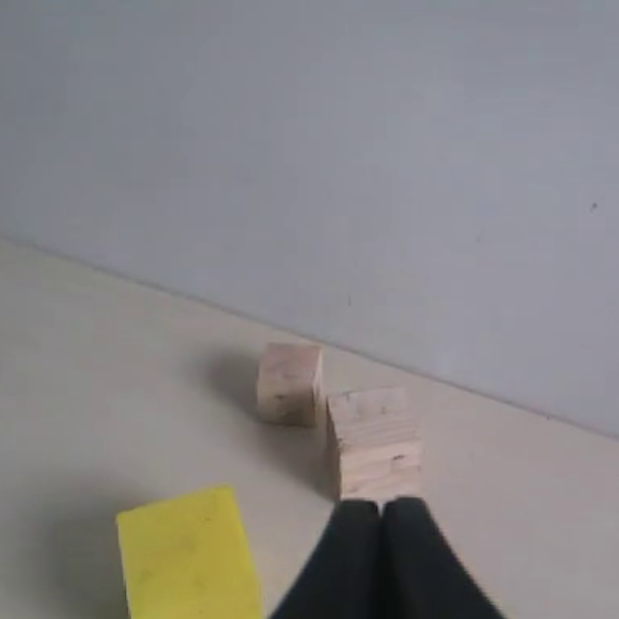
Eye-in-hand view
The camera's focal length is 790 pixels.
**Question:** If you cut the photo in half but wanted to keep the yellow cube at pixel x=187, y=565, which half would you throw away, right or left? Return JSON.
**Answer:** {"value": "right"}

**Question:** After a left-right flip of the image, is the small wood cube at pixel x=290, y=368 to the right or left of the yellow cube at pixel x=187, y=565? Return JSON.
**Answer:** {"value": "left"}

